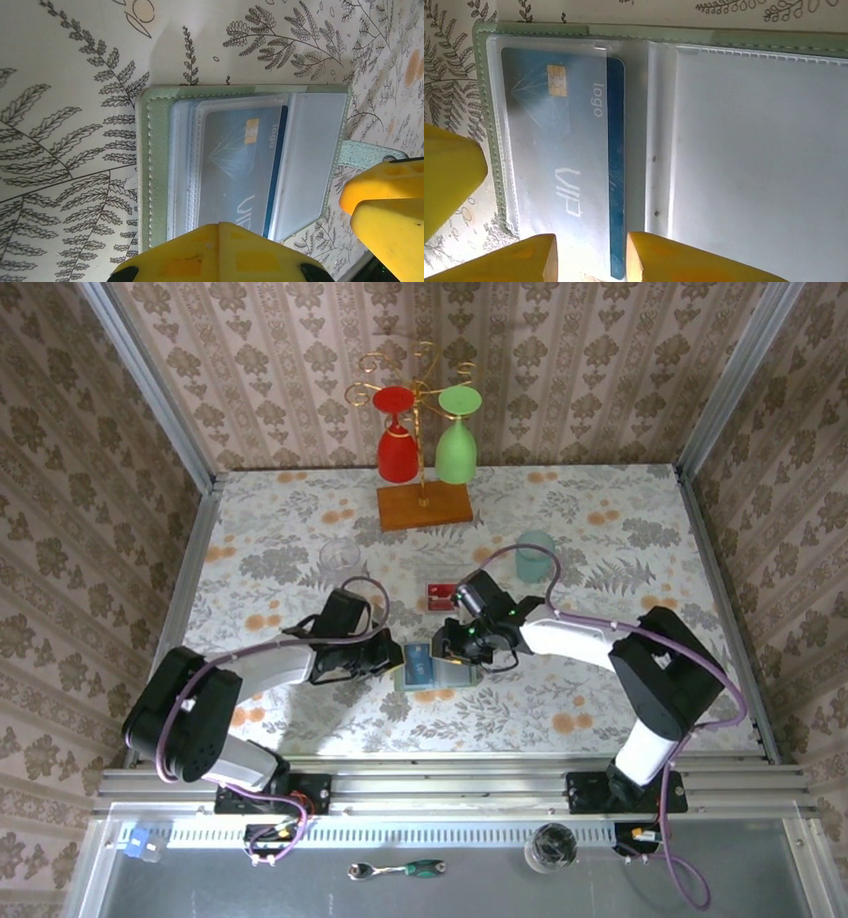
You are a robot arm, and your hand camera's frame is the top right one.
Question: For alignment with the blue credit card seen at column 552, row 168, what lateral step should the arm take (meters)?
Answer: 0.014 meters to the left

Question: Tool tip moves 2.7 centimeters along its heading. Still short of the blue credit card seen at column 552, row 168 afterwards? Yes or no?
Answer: yes

